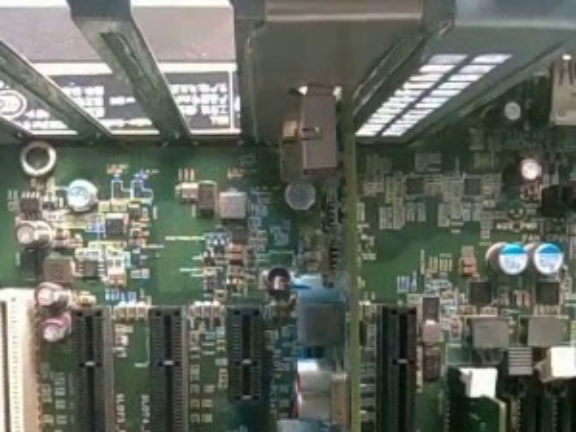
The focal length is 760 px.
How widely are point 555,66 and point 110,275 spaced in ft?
0.413

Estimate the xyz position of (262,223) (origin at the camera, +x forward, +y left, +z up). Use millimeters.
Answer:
(205, 7, -2)

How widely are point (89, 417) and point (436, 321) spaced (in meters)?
0.097

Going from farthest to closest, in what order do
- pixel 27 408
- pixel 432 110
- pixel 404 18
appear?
1. pixel 27 408
2. pixel 432 110
3. pixel 404 18

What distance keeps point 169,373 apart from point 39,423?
0.038 m

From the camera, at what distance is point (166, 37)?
21.0cm

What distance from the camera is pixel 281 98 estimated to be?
0.468 ft

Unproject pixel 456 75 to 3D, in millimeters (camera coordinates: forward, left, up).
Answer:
(127, -27, 22)

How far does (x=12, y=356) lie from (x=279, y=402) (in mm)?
71

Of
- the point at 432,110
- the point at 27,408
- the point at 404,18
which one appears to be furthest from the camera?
the point at 27,408

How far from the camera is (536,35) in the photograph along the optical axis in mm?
103

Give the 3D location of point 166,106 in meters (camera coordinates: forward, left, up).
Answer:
(0.161, 0.025, 0.022)

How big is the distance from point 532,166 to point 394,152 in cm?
3.6

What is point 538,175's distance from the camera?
0.200m

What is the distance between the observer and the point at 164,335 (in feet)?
0.650

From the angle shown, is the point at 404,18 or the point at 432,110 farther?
the point at 432,110

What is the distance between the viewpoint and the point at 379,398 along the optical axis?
203mm

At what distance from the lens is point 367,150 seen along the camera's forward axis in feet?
0.681

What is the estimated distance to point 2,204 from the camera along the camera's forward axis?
0.202 m

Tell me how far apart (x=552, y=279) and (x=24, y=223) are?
14.1cm

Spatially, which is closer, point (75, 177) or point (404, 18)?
point (404, 18)

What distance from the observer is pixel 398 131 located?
0.609 ft
